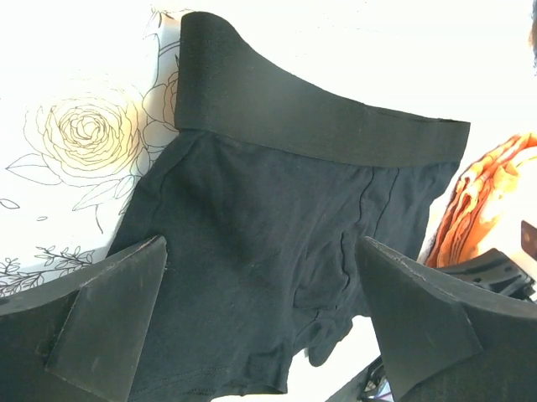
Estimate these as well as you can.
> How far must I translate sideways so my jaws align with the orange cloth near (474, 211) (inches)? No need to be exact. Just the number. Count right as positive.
11
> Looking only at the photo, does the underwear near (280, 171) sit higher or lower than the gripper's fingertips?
higher
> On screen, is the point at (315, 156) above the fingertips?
yes
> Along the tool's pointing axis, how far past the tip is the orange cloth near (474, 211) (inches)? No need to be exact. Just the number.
7
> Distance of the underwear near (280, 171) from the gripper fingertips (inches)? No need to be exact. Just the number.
2
